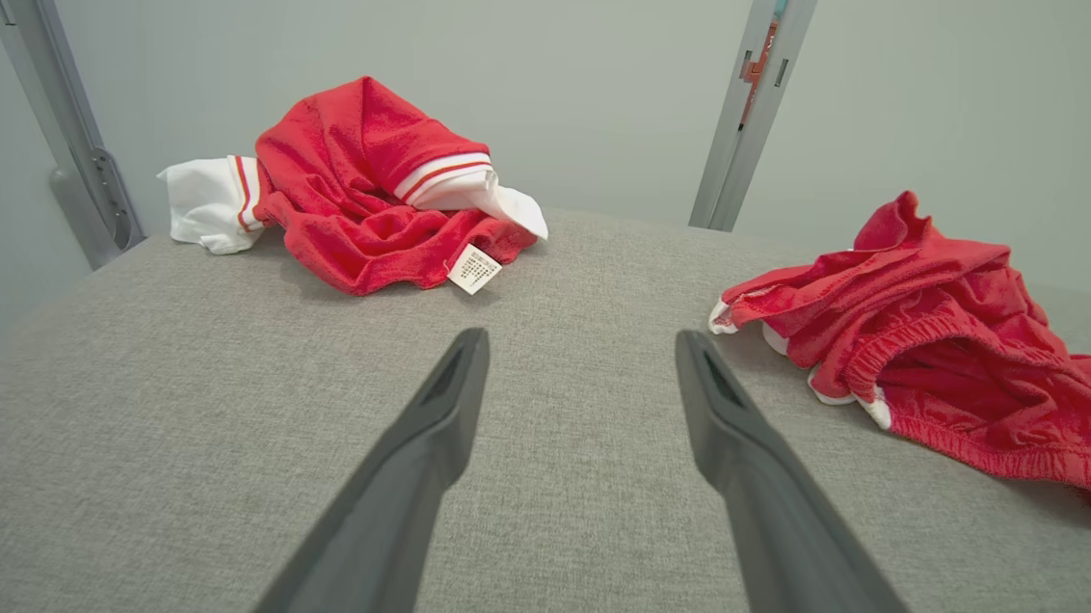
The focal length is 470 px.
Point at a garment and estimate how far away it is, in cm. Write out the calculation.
Position in the image: (381, 193)
Opposite edges: (200, 244), (488, 153)
Apparent size = √((488 - 200)² + (244 - 153)²) = 302 px
Real size ≈ 20.2 cm
Distance from the camera = focal length × real size / apparent size = 470 × 20.2 / 302 = 31.4 cm
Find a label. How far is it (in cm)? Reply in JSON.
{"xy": [475, 268], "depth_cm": 28.5}
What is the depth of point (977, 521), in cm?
20.9
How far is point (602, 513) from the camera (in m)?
0.19
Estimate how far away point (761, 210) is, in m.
0.75
